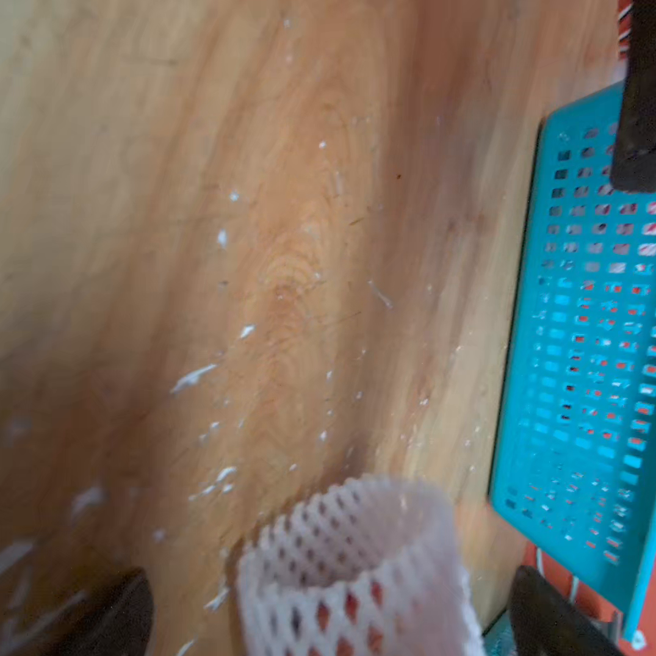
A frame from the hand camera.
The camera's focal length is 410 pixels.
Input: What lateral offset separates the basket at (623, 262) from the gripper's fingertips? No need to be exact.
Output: 17 centimeters right
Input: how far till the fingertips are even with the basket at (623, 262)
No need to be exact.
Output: 18 centimeters
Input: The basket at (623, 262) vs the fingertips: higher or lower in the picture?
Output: higher
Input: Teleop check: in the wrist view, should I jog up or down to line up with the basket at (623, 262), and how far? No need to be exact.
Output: 3 centimeters up
